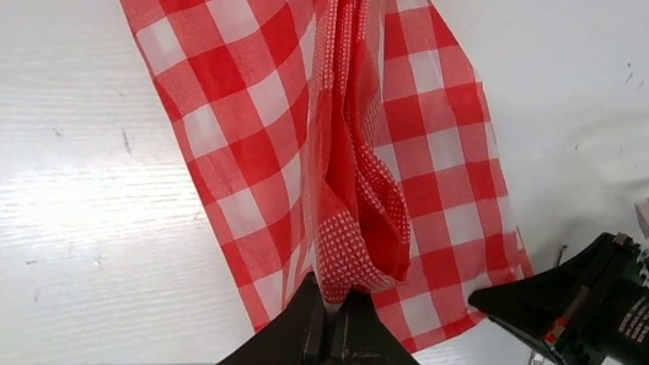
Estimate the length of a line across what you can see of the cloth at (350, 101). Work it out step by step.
True span ≈ 23.3 cm
Endpoints: (189, 169), (463, 55)
Span in pixels = √((463 - 189)² + (169 - 55)²) = 297 px
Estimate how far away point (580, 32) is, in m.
0.414
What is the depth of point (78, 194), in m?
0.346
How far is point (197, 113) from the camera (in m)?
0.342
